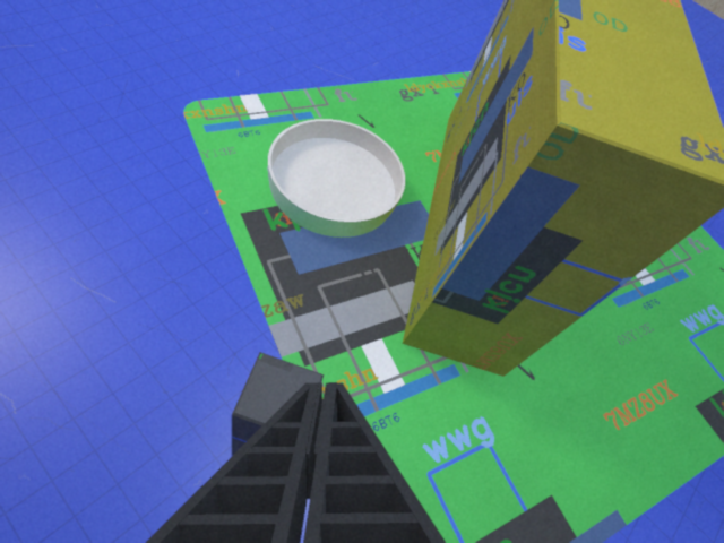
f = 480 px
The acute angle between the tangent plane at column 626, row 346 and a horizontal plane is 0 deg.
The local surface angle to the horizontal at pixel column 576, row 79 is 0 deg.
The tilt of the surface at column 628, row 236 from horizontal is 90 deg.
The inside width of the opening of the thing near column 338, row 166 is 8.4 centimetres.
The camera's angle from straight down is 35 deg.
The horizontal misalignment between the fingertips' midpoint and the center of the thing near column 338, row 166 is 17.9 centimetres.
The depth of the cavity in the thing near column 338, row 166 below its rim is 1.4 centimetres.
